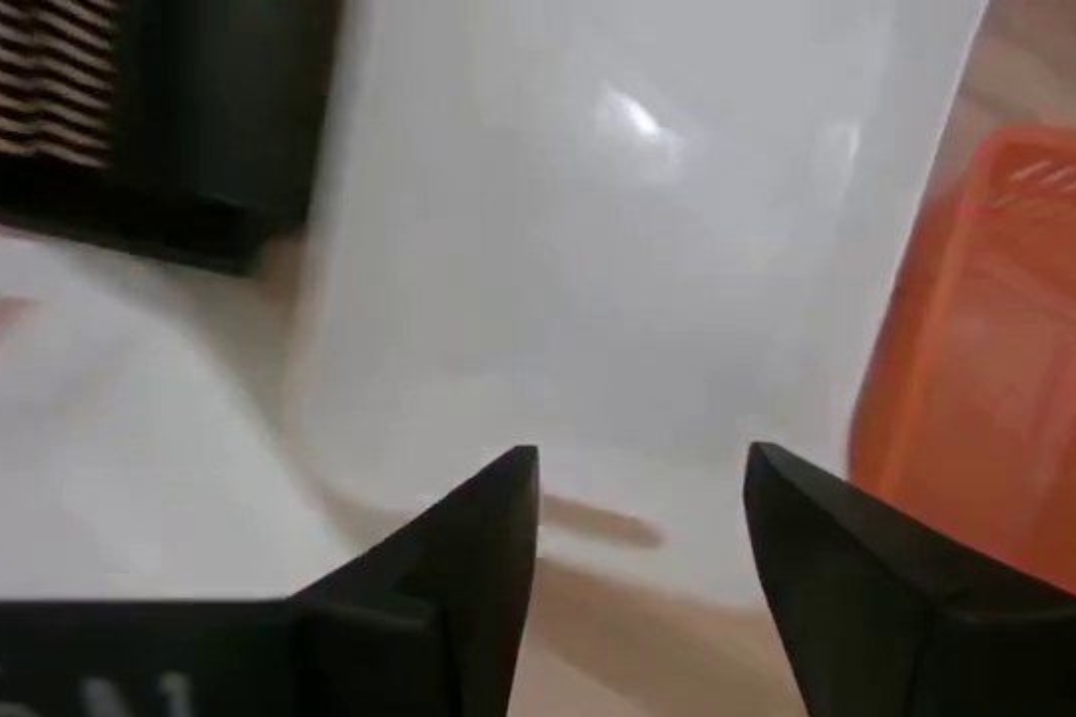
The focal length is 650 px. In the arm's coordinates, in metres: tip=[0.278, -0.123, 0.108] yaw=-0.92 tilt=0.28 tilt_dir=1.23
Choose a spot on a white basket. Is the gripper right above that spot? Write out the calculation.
White basket: at (616, 259)
Spot straight below the gripper: (662, 369)
Error right in the image ≈ -0.017 m
Error up in the image ≈ 0.038 m
Image right, in the arm's axes = (cos(yaw), sin(yaw)) = (cos(-0.92), sin(-0.92)) = (0.606, -0.796)
Image up, in the arm's axes = (-sin(yaw), cos(yaw)) = (0.796, 0.606)
Move = error right × image right + error up × image up = -0.017 × (0.606, -0.796) + 0.038 × (0.796, 0.606) = (0.020, 0.037) m
Target = tip + move = (0.278, -0.123) + (0.020, 0.037) = (0.298, -0.086) m
Distance to move = √(0.020² + 0.037²) = 0.042 m
Lined up (within 0.02 m)? 0.042 ≥ 0.02, so no
